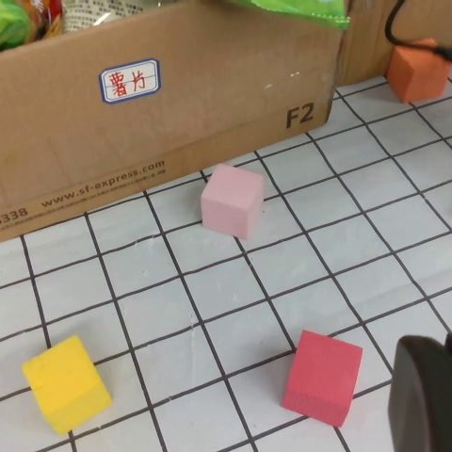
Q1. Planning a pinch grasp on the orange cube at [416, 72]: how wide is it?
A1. 5.1 centimetres.

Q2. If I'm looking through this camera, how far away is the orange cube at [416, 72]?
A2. 47.4 centimetres.

